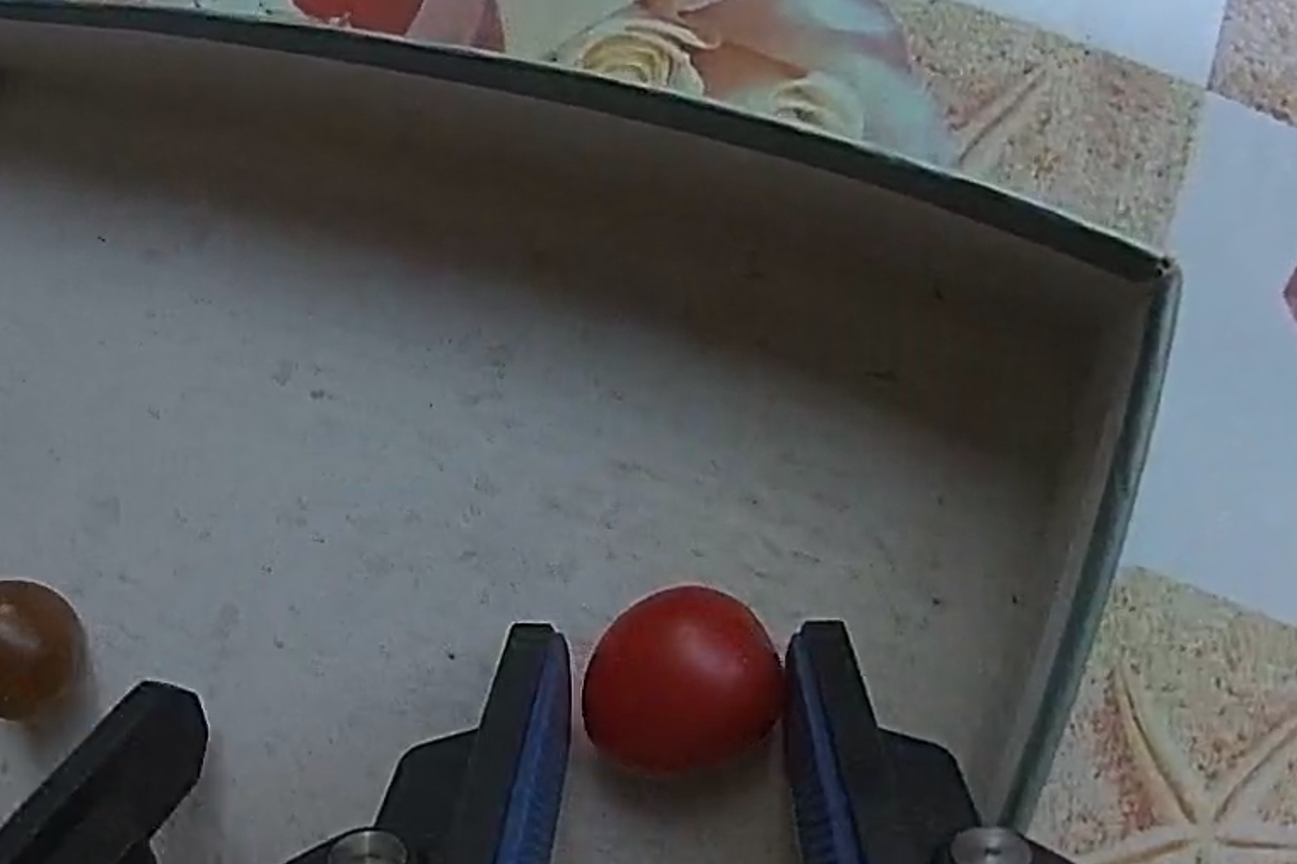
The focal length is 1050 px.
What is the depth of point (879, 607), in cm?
12.8
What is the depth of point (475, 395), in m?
0.14
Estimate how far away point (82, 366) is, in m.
0.16
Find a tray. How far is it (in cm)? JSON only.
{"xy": [331, 357], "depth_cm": 14.7}
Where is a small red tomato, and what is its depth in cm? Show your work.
Pixel: (681, 688)
Edges: (682, 586), (682, 770)
Span in the image = 770 - 586 = 184 px
Actual span ≈ 2.1 cm
Depth = focal length × actual span / span in the image = 1050 × 2.1 / 184 = 12.0 cm
